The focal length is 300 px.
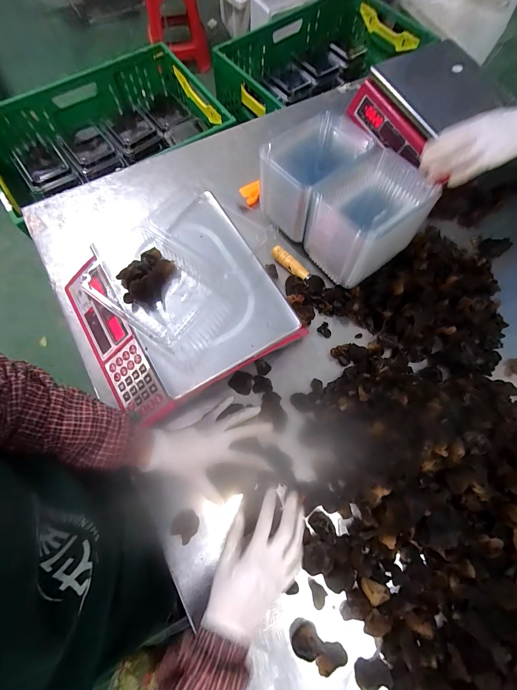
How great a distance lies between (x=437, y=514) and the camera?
17.12 inches

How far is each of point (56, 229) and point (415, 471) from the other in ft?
2.636

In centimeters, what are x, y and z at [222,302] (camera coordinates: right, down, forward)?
(-5.7, -6.7, 47.2)

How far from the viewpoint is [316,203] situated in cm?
49.9

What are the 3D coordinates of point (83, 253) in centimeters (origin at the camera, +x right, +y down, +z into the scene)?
(-36.2, -18.9, 62.2)

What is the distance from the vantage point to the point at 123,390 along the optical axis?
18.89 inches

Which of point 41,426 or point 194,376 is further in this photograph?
point 194,376

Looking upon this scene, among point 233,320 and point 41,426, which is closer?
point 41,426

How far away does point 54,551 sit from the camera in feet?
0.886

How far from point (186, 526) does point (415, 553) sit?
0.340 m

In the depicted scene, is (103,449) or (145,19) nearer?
(103,449)

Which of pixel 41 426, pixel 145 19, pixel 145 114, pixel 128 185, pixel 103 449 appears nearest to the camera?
pixel 41 426

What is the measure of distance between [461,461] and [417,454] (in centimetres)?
6.3

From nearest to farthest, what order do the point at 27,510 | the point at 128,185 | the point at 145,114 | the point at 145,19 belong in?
the point at 27,510
the point at 128,185
the point at 145,114
the point at 145,19

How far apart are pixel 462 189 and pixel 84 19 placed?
6.488 ft

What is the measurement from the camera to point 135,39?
4.944 feet

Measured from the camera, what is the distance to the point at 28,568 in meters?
0.235

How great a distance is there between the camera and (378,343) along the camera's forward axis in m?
0.542

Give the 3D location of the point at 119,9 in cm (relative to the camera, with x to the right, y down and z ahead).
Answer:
(-62.4, -150.5, 134.8)

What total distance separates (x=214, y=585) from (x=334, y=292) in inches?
19.14

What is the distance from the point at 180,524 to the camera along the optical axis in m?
0.453

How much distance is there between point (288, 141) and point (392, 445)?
566mm

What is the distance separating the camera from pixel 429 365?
1.784 feet
